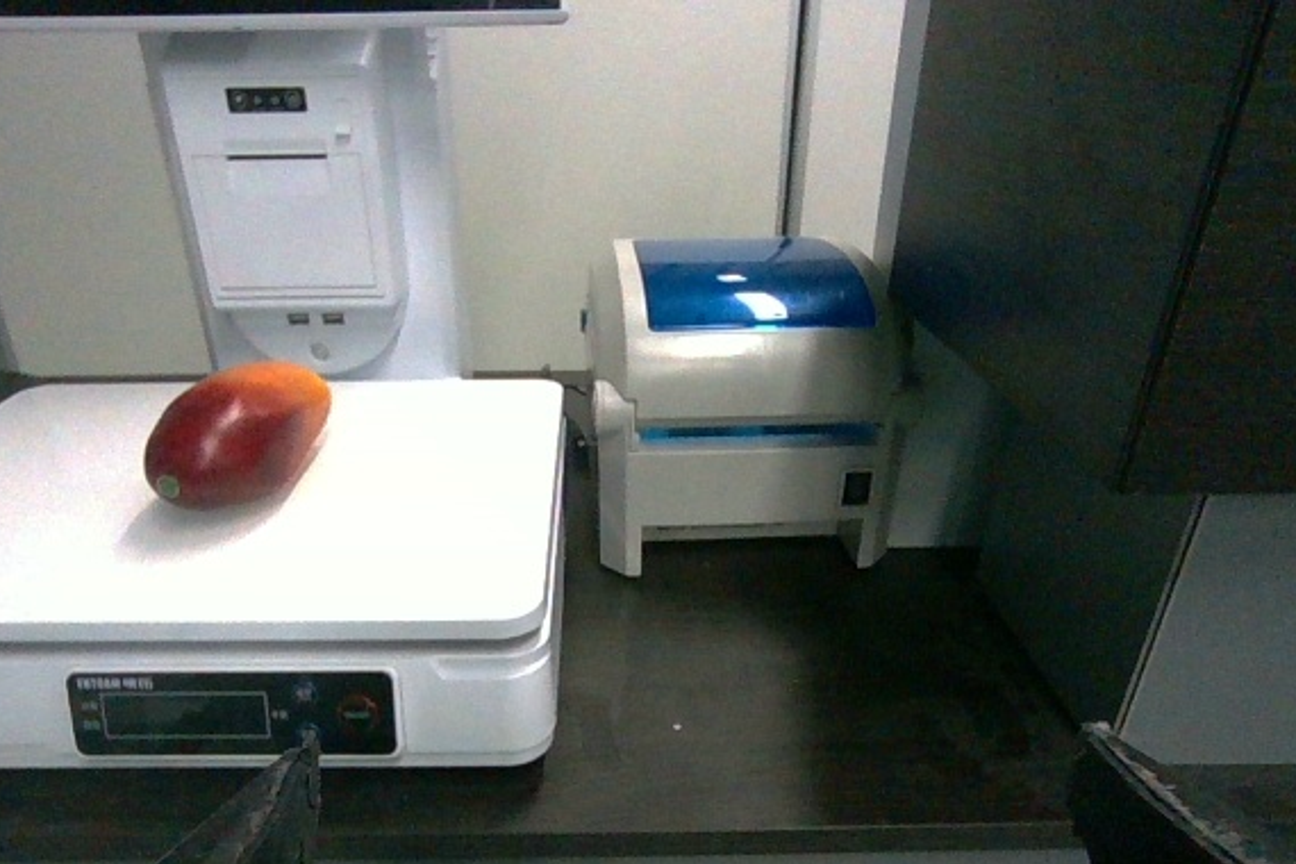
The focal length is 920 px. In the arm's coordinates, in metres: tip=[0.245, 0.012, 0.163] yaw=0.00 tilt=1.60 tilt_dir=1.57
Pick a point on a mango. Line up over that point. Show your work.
Mango: pixel (235, 433)
Going straight down, the gripper lands: below the image
Error right in the image ≈ -0.175 m
Error up in the image ≈ 0.305 m
Image right, in the arm's axes = (cos(yaw), sin(yaw)) = (cos(0.00), sin(0.00)) = (1.000, 0.000)
Image up, in the arm's axes = (-sin(yaw), cos(yaw)) = (0.000, 1.000)
Move = error right * image right + error up * image up = -0.175 * (1.000, 0.000) + 0.305 * (0.000, 1.000) = (-0.175, 0.305) m
New position = tip + move = (0.245, 0.012) + (-0.175, 0.305) = (0.070, 0.317) m
Distance to move = sqrt((-0.175)^2 + 0.305^2) = 0.352 m
Lined up before moving (within 0.02 m)? 0.352 >= 0.02, so no
